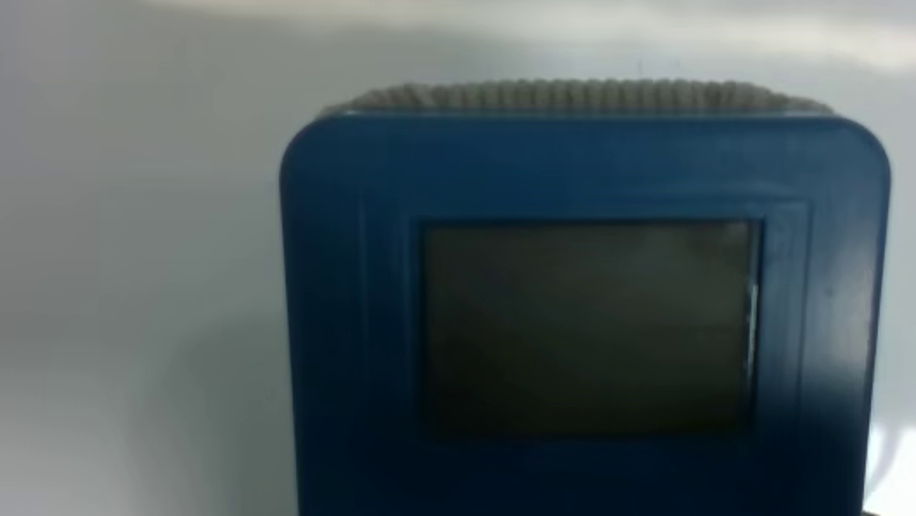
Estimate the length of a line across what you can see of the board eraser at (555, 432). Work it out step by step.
Physical size: about 5.7 cm
Edges: (296, 432), (866, 432)
Size in the image = 866 - 296 = 570 px
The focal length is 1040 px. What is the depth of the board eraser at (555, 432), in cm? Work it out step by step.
Depth = focal length * physical size / size in the image = 1040 * 5.7 / 570 = 10.4 cm
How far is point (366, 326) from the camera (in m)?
0.101
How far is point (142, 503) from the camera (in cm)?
18.0
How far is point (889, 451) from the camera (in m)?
0.186
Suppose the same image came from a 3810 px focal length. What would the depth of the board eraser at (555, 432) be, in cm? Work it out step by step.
Depth = focal length * physical size / size in the image = 3810 * 5.7 / 570 = 38.1 cm
